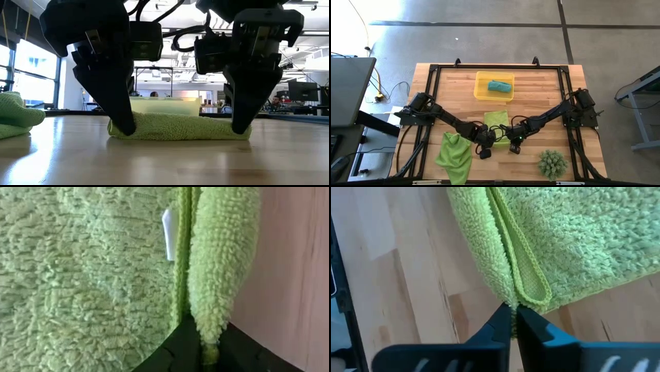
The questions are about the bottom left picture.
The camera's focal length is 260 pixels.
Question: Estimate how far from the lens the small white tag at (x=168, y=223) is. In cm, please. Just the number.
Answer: 10.4

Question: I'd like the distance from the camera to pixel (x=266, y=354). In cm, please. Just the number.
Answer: 6.8

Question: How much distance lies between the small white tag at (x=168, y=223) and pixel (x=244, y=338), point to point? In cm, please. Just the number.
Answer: 5.3

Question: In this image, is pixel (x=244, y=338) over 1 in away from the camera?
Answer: yes

